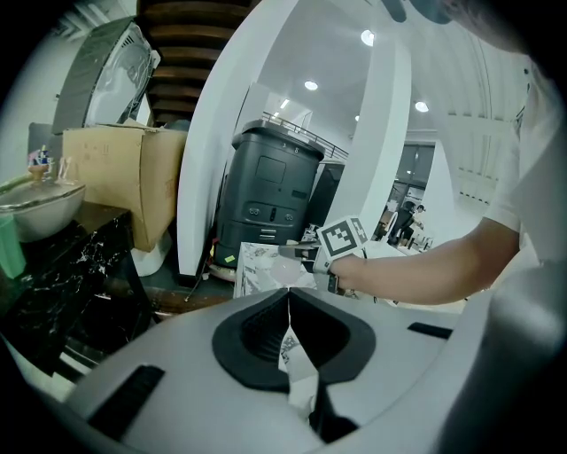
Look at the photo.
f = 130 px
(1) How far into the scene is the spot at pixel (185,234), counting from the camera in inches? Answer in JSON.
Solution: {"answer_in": 23.5}
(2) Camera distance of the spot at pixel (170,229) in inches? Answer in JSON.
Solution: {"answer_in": 39.9}
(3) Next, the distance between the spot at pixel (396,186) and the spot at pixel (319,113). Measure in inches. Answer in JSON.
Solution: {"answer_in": 178.7}
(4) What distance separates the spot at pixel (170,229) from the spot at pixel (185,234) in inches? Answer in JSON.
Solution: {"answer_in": 27.1}
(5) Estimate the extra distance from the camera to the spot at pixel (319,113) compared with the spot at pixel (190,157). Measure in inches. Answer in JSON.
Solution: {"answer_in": 169.6}
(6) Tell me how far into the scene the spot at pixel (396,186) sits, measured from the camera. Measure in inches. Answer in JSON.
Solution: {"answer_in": 178.4}
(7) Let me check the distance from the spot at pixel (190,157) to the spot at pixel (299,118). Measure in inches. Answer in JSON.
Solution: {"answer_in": 245.2}
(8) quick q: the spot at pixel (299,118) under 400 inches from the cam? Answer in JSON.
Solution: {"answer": true}
